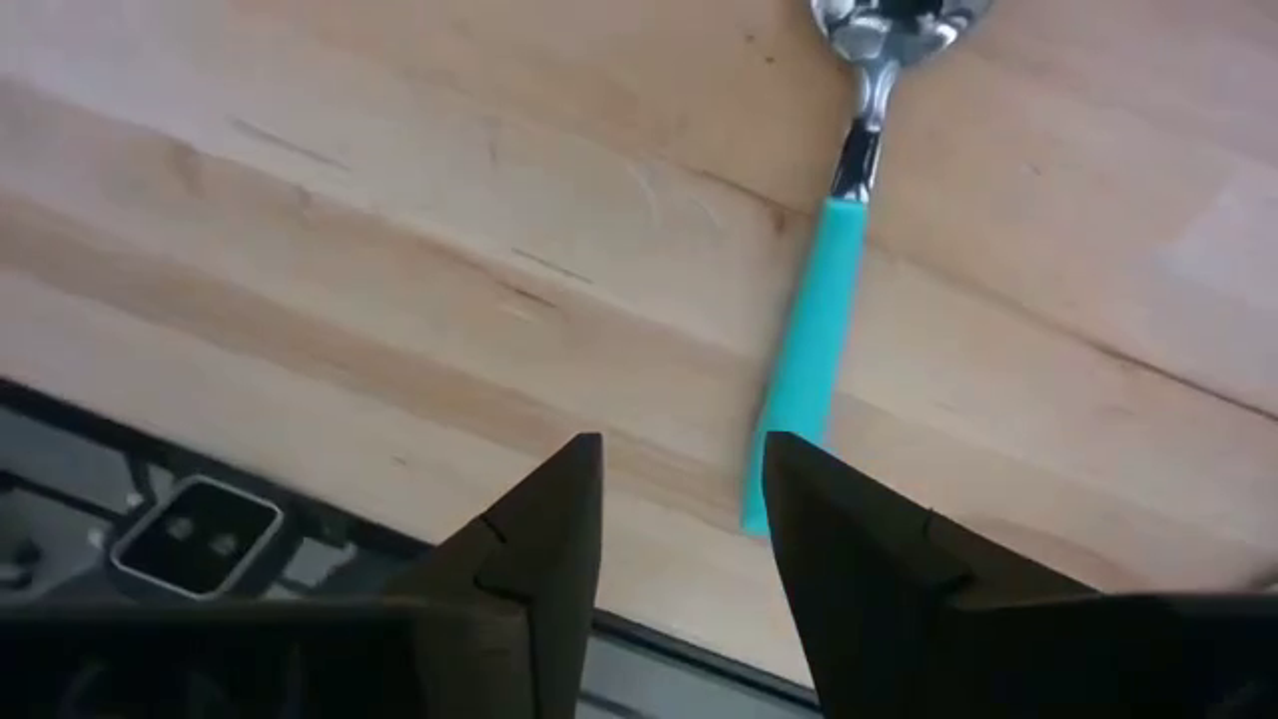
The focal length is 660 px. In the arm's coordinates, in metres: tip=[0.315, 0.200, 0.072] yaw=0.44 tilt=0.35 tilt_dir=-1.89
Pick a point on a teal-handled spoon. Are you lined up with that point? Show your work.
Teal-handled spoon: at (819, 340)
Where the gripper would land: (748, 259)
Offset right in the image ≈ 0.022 m
Offset up in the image ≈ -0.019 m
Image right, in the arm's axes = (cos(yaw), sin(yaw)) = (cos(0.44), sin(0.44)) = (0.905, 0.426)
Image up, in the arm's axes = (-sin(yaw), cos(yaw)) = (-0.426, 0.905)
Move = offset right × image right + offset up × image up = 0.022 × (0.905, 0.426) + (-0.019) × (-0.426, 0.905) = (0.028, -0.008) m
Target = tip + move = (0.315, 0.200) + (0.028, -0.008) = (0.343, 0.192) m
Length of the move = √(0.028² + (-0.008)²) = 0.029 m
Lined up (within 0.02 m)? 0.029 ≥ 0.02, so no
